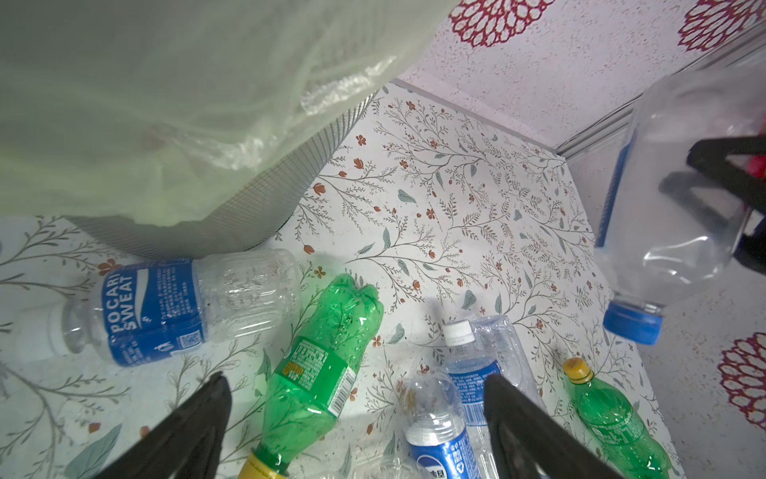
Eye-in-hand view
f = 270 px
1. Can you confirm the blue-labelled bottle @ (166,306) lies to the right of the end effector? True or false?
false
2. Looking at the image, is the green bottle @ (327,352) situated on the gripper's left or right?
left
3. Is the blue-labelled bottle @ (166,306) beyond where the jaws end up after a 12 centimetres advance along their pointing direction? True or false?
false
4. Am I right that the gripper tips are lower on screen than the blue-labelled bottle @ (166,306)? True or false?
true
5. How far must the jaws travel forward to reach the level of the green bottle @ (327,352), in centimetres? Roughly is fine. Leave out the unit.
8
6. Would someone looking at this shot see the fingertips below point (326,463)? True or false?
false
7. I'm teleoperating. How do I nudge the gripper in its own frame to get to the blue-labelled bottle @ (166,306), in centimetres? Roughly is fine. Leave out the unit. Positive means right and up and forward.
[-12, -2, 7]
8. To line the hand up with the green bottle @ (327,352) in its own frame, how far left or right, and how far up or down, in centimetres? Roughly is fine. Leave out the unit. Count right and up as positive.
[-3, -8]
